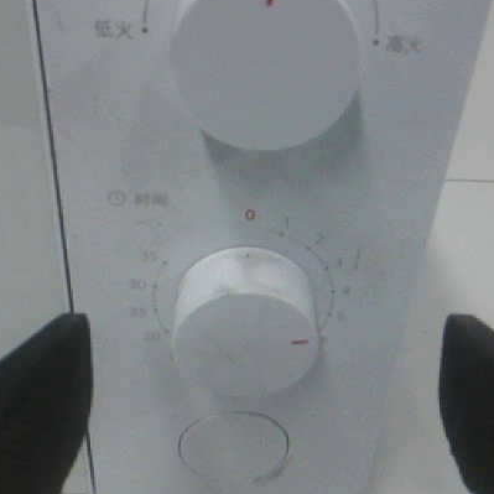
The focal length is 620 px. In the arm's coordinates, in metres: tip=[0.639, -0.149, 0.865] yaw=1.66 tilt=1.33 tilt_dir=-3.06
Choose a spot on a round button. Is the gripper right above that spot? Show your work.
Round button: at (234, 446)
Going straight down, the gripper lands: below the picture
Gap right in the picture ≈ -0.007 m
Gap up in the picture ≈ 0.038 m
Picture right, in the arm's axes = (cos(yaw), sin(yaw)) = (cos(1.66), sin(1.66)) = (-0.089, 0.996)
Picture up, in the arm's axes = (-sin(yaw), cos(yaw)) = (-0.996, -0.089)
Move = gap right · picture right + gap up · picture up = -0.007 · (-0.089, 0.996) + 0.038 · (-0.996, -0.089) = (-0.037, -0.010) m
Target = tip + move = (0.639, -0.149) + (-0.037, -0.010) = (0.602, -0.159) m
Length of the move = √((-0.037)² + (-0.010)²) = 0.038 m
Lined up (within 0.02 m)? 0.038 ≥ 0.02, so no
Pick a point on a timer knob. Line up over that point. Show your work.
Timer knob: at (245, 323)
Going straight down, the gripper lands: below the picture
Gap right in the picture ≈ -0.005 m
Gap up in the picture ≈ 0.026 m
Picture right, in the arm's axes = (cos(yaw), sin(yaw)) = (cos(1.66), sin(1.66)) = (-0.089, 0.996)
Picture up, in the arm's axes = (-sin(yaw), cos(yaw)) = (-0.996, -0.089)
Move = gap right · picture right + gap up · picture up = -0.005 · (-0.089, 0.996) + 0.026 · (-0.996, -0.089) = (-0.025, -0.007) m
Target = tip + move = (0.639, -0.149) + (-0.025, -0.007) = (0.614, -0.156) m
Length of the move = √((-0.025)² + (-0.007)²) = 0.026 m
Lined up to begin with (within 0.02 m)? 0.026 ≥ 0.02, so no
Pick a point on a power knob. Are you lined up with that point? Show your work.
Power knob: at (266, 46)
Going straight down, the gripper lands: below the picture
Gap right in the picture ≈ -0.002 m
Gap up in the picture ≈ 0.029 m
Picture right, in the arm's axes = (cos(yaw), sin(yaw)) = (cos(1.66), sin(1.66)) = (-0.089, 0.996)
Picture up, in the arm's axes = (-sin(yaw), cos(yaw)) = (-0.996, -0.089)
Move = gap right · picture right + gap up · picture up = -0.002 · (-0.089, 0.996) + 0.029 · (-0.996, -0.089) = (-0.029, -0.005) m
Target = tip + move = (0.639, -0.149) + (-0.029, -0.005) = (0.610, -0.154) m
Length of the move = √((-0.029)² + (-0.005)²) = 0.029 m
Lined up (within 0.02 m)? 0.029 ≥ 0.02, so no
